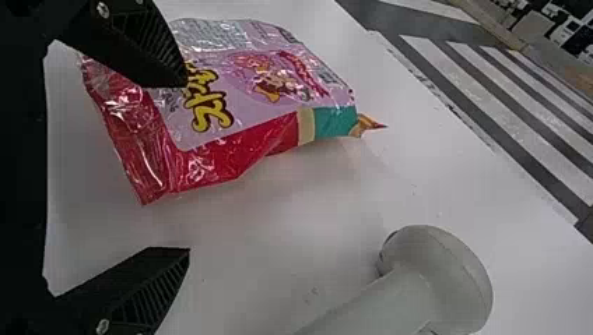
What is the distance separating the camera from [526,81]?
395.4 centimetres

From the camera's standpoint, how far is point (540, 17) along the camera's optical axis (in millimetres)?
5031

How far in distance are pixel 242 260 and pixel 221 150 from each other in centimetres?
7.3

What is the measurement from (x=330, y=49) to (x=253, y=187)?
12.16 inches

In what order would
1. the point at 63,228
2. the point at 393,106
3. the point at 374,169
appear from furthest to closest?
the point at 393,106
the point at 374,169
the point at 63,228

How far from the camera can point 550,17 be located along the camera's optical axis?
6653 millimetres

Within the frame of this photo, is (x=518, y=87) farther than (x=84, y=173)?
Yes

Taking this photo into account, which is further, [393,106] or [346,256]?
[393,106]

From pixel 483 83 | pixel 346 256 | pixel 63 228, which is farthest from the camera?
pixel 483 83

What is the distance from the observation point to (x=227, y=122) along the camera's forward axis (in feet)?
0.67

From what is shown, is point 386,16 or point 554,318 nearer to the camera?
point 554,318

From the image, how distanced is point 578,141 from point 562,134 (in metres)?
0.21

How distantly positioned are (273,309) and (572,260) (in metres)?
0.35

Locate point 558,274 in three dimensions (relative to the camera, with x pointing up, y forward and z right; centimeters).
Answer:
(-11.2, 31.1, 26.6)

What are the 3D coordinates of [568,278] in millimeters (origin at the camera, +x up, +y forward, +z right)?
(-117, 313, 277)

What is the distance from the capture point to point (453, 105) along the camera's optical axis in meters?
2.49

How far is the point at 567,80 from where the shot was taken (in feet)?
16.23

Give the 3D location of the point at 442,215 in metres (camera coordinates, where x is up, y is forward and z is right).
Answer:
(-0.049, 0.301, 0.141)

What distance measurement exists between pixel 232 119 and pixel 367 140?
0.18m

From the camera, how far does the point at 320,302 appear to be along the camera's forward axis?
0.20 metres

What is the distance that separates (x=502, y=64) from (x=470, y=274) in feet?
16.08

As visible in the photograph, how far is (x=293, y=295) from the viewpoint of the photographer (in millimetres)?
193

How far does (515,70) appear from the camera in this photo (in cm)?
411.9
